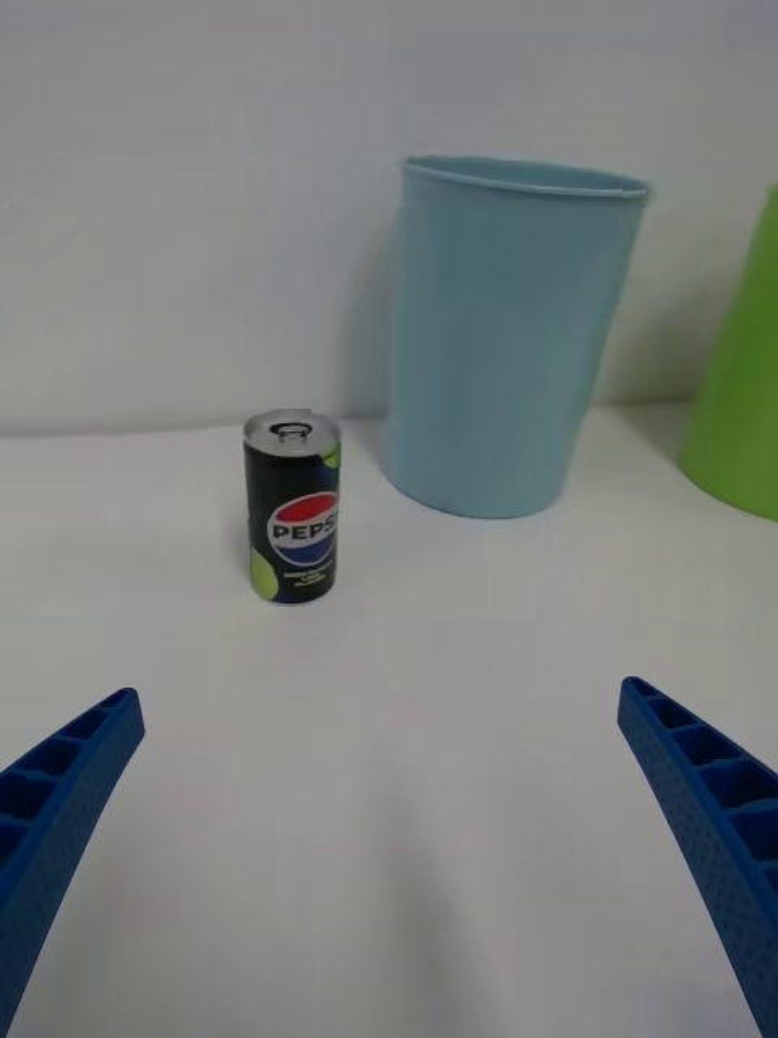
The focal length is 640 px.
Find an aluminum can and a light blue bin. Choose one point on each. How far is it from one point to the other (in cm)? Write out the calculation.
Aluminum can: at (292, 506), depth ~ 33.7 cm
Light blue bin: at (504, 343), depth ~ 39.5 cm
Offset across the image ~ 16.0 cm
Depth offset = 39.5 - 33.7 = 5.8 cm
Straight-line distance = sqrt(offset across the image**2 + depth offset**2) = sqrt(16.0**2 + 5.8**2) = 17.0 cm
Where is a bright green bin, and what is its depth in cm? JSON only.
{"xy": [738, 391], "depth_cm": 48.7}
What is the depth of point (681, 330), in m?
0.631
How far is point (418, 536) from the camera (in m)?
0.450
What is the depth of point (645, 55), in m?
0.474
